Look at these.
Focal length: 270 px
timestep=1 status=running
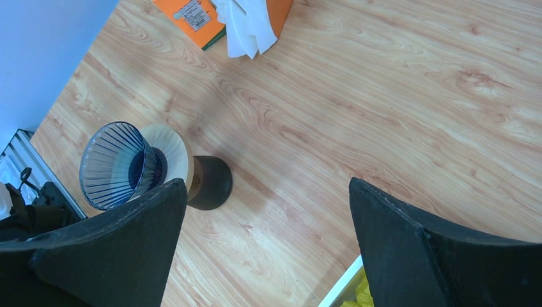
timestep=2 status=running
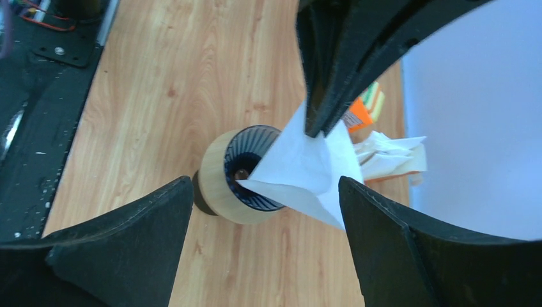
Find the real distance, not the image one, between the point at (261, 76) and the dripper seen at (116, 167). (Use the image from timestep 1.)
The distance of the point at (261, 76) from the dripper seen at (116, 167) is about 0.270 m.

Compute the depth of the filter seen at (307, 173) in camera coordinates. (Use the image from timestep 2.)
The filter seen at (307, 173) has a depth from the camera of 0.185 m.

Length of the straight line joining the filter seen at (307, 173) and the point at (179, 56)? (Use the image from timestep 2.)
The filter seen at (307, 173) and the point at (179, 56) are 0.410 m apart.

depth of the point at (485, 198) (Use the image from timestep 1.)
From where the picture was taken, the point at (485, 198) is about 0.327 m away.

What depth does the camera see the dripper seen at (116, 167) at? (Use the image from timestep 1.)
Seen from the camera, the dripper seen at (116, 167) lies at a depth of 0.331 m.

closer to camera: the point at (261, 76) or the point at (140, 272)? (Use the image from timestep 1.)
Between the point at (261, 76) and the point at (140, 272), the lens is nearest to the point at (140, 272).

